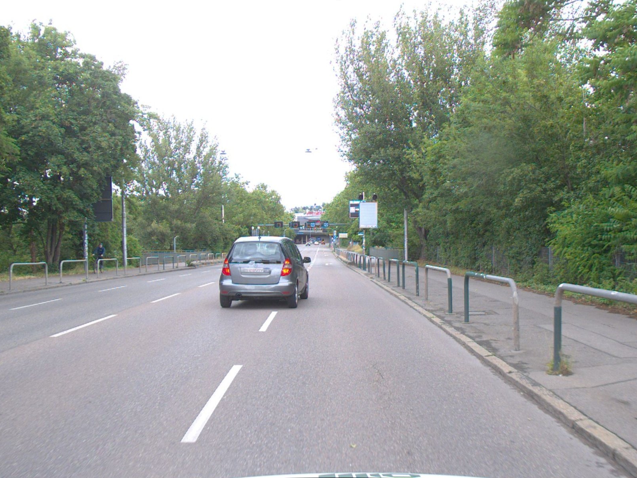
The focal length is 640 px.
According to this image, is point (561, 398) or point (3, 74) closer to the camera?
point (561, 398)

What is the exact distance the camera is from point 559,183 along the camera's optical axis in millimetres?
20923

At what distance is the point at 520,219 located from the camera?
77.4 feet

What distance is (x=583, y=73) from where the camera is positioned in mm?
11389

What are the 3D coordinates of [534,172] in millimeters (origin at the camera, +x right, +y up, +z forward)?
(7504, 2191, 22082)

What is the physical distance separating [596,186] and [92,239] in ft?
111

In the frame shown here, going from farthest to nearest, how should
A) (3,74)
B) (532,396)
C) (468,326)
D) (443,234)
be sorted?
(443,234), (3,74), (468,326), (532,396)

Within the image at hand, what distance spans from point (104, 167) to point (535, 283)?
2223 centimetres

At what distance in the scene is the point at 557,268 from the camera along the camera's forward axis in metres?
19.1

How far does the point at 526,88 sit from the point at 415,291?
7938mm

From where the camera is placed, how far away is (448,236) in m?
39.7

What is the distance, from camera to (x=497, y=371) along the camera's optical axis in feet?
24.7

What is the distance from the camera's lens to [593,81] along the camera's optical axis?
11.4 meters

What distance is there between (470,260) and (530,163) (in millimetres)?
10527

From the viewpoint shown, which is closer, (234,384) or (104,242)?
(234,384)

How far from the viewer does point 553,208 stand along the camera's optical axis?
21.9 metres

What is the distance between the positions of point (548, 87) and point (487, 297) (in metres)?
9.56

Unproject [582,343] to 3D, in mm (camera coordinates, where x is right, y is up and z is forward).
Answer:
(3630, -1375, 8761)

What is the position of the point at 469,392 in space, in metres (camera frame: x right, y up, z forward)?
(1.54, -1.49, 6.50)

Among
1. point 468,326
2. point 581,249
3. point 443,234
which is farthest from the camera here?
point 443,234

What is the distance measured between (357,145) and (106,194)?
56.8 ft

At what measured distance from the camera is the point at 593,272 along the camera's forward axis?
639 inches

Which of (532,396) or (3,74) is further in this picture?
(3,74)
